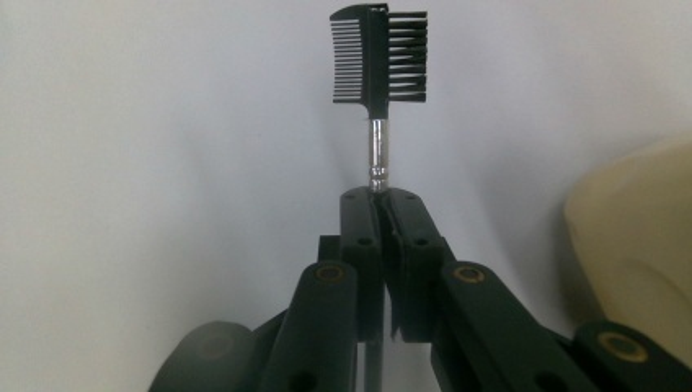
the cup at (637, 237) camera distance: 10.5 cm
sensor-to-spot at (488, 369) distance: 4.9 cm
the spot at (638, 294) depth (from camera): 11.4 cm
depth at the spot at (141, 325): 16.4 cm
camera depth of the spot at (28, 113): 17.9 cm
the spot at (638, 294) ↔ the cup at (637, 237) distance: 2.3 cm
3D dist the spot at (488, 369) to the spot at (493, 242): 11.3 cm
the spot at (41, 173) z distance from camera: 17.5 cm
